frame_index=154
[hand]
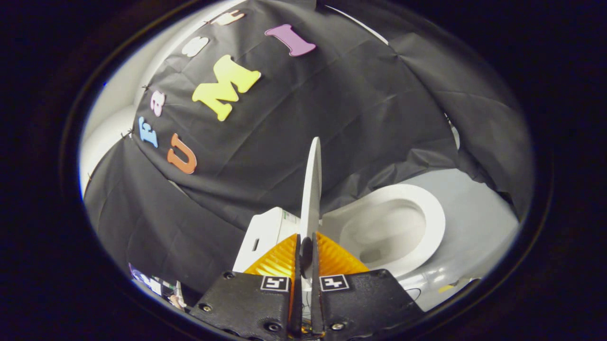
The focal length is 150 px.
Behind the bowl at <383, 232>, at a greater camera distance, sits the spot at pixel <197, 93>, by 13.7 cm.
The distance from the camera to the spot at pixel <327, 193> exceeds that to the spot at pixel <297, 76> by 53.8 cm.
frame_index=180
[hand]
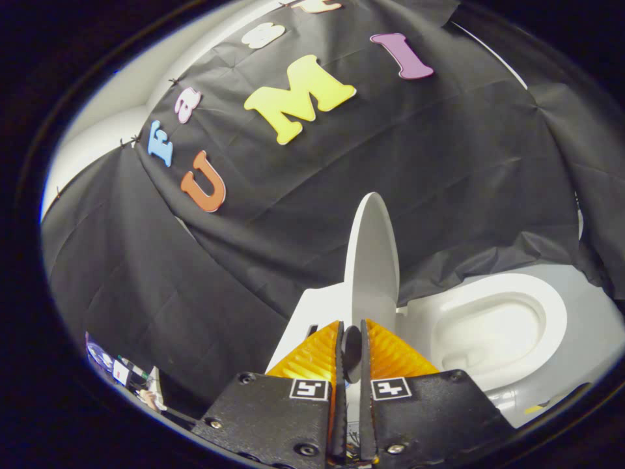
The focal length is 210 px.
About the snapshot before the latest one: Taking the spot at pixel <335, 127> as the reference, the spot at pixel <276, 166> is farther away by 15.4 cm.
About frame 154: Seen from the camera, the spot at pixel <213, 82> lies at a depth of 63.3 cm.
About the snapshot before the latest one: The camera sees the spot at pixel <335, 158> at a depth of 102.9 cm.
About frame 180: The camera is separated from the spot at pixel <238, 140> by 92.5 cm.
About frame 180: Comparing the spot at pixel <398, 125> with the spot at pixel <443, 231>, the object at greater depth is the spot at pixel <443, 231>.
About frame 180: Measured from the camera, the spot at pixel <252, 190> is 104.9 cm away.
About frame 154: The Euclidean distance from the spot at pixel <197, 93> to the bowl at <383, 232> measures 137.3 cm.
